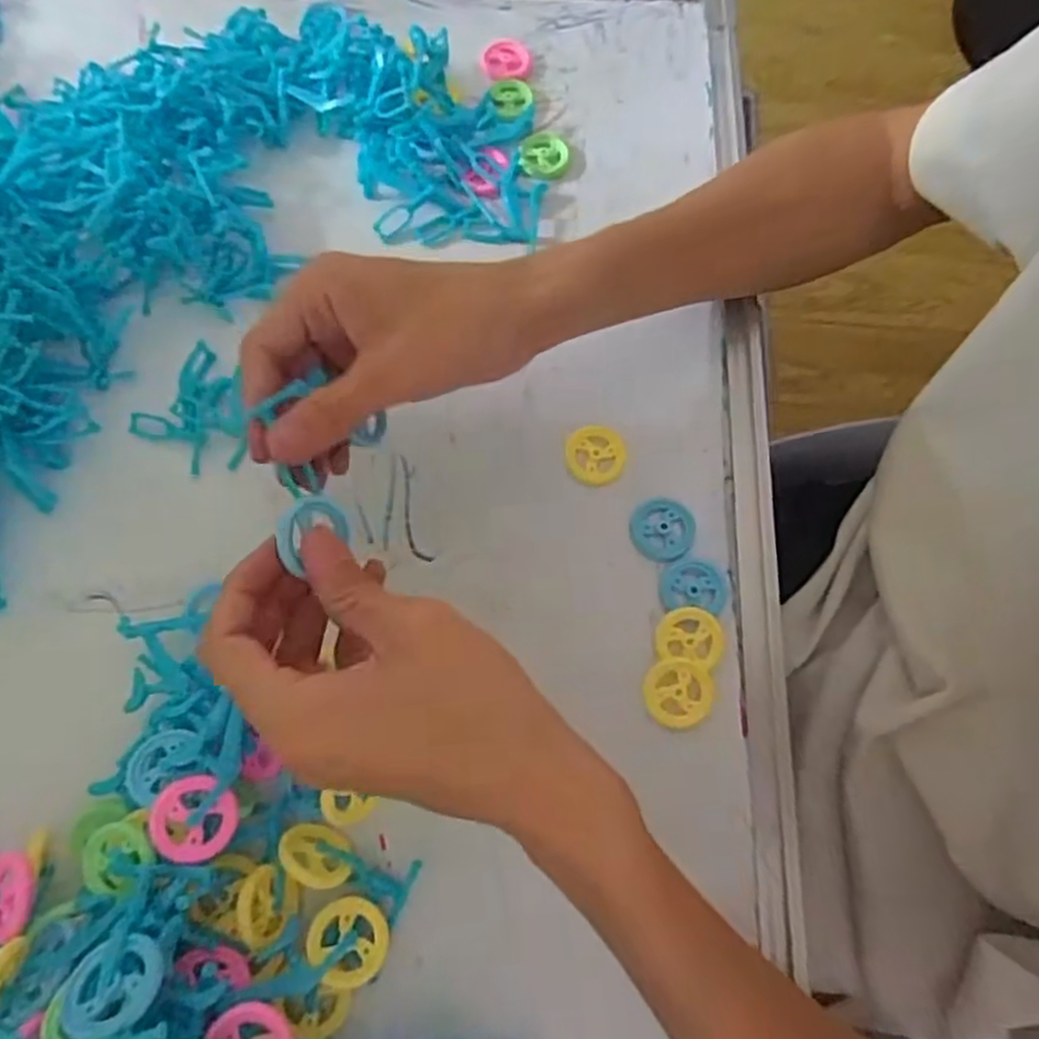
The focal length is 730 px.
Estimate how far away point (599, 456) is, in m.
0.357
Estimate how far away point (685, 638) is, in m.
0.324
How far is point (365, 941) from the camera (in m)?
0.274
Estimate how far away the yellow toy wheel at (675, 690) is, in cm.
31.9
